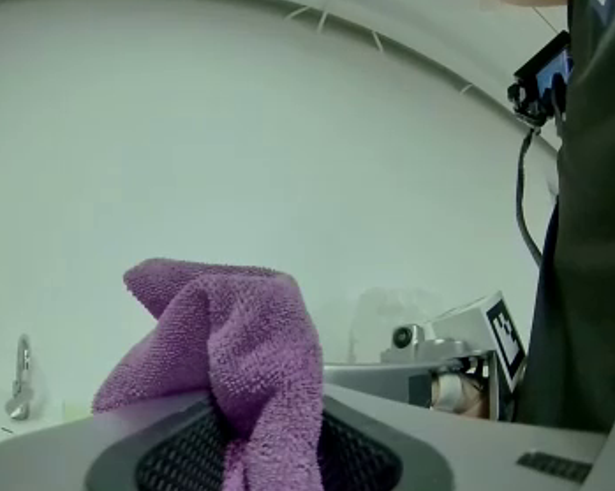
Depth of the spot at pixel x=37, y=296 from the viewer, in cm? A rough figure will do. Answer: 55 cm
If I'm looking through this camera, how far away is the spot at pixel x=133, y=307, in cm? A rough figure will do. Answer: 66 cm
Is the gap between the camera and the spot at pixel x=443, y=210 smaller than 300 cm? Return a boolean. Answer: true
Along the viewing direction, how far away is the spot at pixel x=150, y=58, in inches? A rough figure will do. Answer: 34 in
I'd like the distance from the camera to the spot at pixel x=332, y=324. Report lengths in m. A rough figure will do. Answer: 0.87 m
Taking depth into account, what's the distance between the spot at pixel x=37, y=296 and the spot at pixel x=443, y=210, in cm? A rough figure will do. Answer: 160 cm
